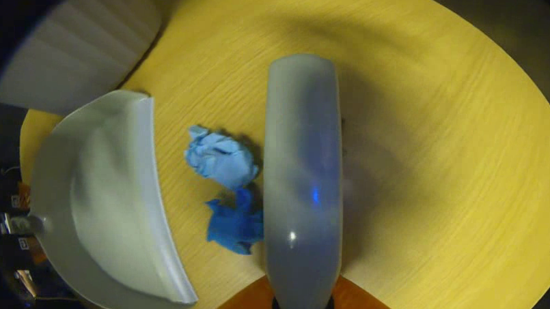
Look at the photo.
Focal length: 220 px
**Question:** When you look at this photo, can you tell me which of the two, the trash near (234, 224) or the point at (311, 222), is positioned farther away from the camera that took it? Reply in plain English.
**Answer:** The trash near (234, 224) is further away.

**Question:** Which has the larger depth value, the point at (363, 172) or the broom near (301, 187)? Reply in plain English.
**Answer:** The point at (363, 172).

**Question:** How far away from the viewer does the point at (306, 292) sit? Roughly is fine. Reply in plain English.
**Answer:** That's 3 inches.

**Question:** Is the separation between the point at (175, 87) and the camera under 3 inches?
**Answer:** no

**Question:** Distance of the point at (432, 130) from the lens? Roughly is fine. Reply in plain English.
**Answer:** About 5 inches.

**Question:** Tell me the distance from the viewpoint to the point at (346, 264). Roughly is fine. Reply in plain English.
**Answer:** Maybe 5 inches.

